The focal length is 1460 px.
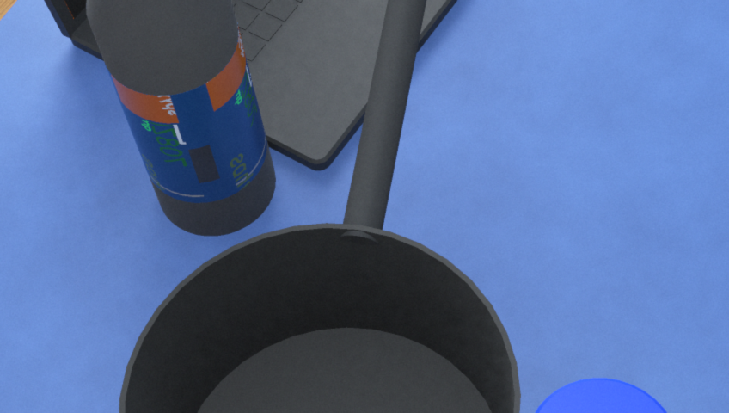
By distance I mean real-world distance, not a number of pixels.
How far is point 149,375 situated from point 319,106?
24.9 centimetres

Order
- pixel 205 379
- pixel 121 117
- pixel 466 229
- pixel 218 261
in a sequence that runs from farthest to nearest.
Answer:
pixel 121 117, pixel 466 229, pixel 205 379, pixel 218 261

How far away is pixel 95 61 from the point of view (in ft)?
3.26

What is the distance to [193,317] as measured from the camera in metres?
0.79

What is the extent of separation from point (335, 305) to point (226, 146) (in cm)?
11.1

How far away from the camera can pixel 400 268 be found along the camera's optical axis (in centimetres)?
79.2

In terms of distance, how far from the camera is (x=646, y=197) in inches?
35.47

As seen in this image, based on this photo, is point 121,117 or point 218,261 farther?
point 121,117

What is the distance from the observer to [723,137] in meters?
0.92

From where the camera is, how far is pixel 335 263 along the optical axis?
805 mm

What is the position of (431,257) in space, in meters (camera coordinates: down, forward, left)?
(0.027, 0.762, -0.035)

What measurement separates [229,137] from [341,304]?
115mm

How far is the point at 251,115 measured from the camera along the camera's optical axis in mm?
848

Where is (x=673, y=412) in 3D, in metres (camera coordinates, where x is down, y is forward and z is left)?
(0.116, 0.826, -0.174)

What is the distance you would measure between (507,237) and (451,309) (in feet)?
0.38

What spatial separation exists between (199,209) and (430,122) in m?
0.16

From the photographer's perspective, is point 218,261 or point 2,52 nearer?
point 218,261

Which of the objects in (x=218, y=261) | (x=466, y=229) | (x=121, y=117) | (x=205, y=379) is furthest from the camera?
(x=121, y=117)

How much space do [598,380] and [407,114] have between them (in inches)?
11.95

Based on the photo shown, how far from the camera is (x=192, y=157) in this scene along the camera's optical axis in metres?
0.84

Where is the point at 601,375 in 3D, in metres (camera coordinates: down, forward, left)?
(0.097, 0.842, -0.136)

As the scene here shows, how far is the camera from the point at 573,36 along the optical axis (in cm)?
97.0

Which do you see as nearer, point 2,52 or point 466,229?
point 466,229
